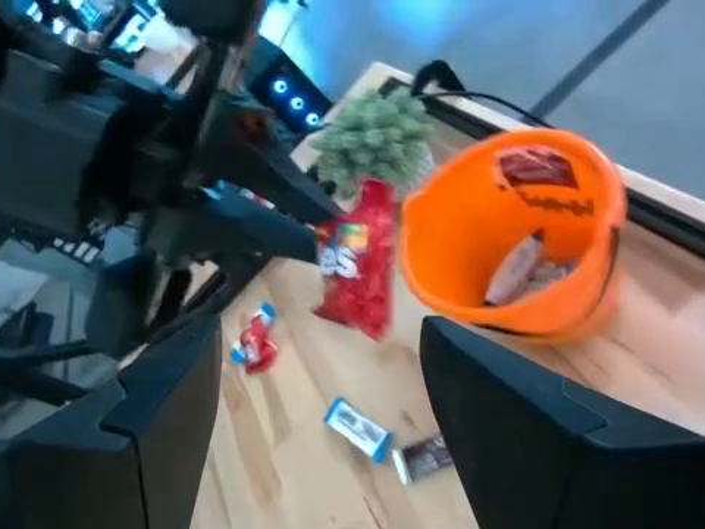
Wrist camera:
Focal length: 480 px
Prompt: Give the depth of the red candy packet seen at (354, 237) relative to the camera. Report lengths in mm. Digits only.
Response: 176

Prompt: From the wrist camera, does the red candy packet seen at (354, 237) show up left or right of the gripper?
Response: right

